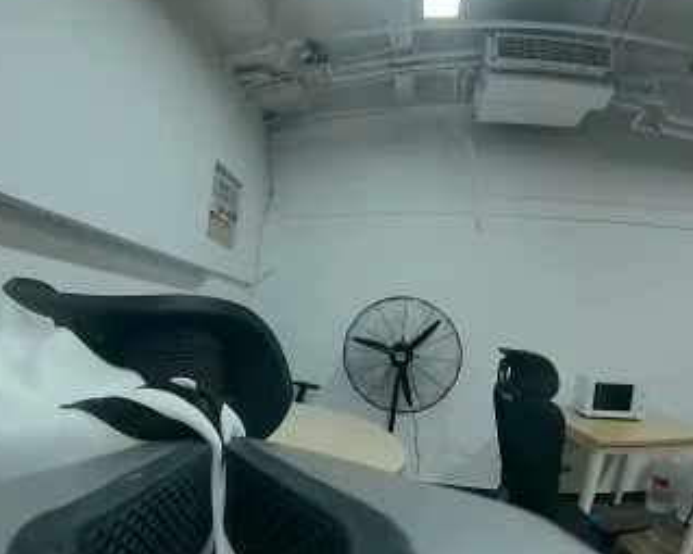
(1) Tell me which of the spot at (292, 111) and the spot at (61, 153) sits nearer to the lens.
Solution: spot at (61, 153)
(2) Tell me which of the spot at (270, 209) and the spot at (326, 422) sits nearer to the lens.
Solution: spot at (326, 422)
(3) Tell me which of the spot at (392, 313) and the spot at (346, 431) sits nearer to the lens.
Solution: spot at (346, 431)
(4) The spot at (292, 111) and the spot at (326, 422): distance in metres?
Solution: 2.68
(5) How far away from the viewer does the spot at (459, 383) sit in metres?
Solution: 2.55
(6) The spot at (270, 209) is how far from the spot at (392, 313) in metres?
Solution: 1.43
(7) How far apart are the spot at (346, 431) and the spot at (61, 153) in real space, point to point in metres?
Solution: 1.65
